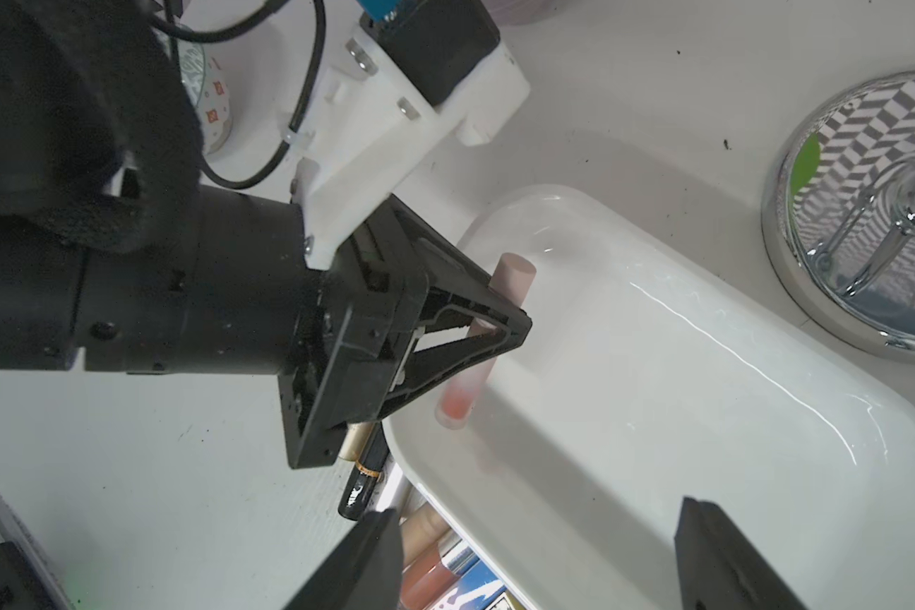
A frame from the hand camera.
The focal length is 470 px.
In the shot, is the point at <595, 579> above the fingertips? No.
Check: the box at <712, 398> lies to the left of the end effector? no
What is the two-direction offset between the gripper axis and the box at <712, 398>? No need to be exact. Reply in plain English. The alignment correction needed for the box at <712, 398> in the tool frame is 11 centimeters to the right and 10 centimeters down.
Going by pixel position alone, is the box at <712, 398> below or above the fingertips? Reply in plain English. In the picture, the box at <712, 398> is above the fingertips.
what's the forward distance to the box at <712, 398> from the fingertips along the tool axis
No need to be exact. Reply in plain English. The approach-axis offset between the TCP and the box at <712, 398> is 14 centimeters.
